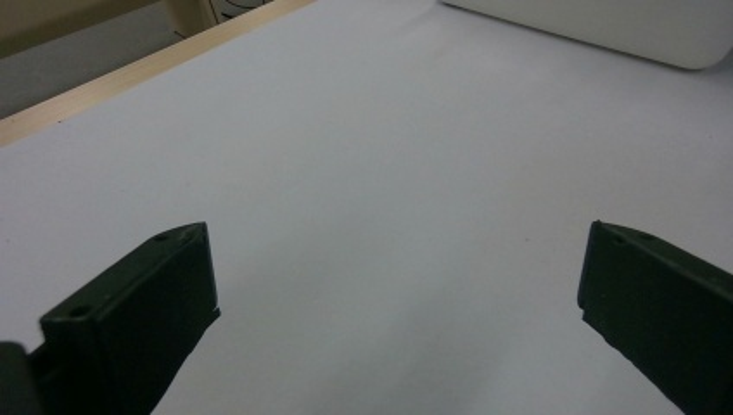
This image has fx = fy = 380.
How far away from the viewer does pixel (481, 203) sit? Spell it out.
twenty-three centimetres
Estimate the distance between the camera and pixel (237, 26). Spell it out.
forty-five centimetres
How much farther than pixel (116, 353) is pixel (407, 222) from the camera? Spell it out.
sixteen centimetres
